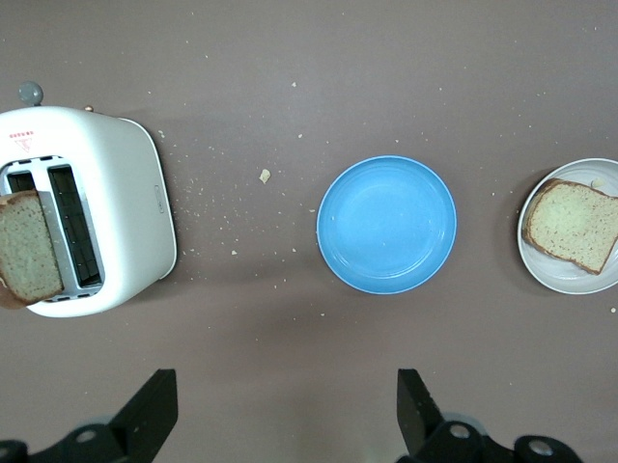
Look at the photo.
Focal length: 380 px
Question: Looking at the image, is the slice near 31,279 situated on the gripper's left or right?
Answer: left

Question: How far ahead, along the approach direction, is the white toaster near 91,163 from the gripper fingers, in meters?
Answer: 0.223 m

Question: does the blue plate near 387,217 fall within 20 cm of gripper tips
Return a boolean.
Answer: false

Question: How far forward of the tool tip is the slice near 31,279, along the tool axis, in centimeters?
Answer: 19.4 cm

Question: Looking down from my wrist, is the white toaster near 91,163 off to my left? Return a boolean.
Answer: true

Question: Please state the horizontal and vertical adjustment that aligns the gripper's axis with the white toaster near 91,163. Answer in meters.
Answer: left 0.214 m, then up 0.116 m

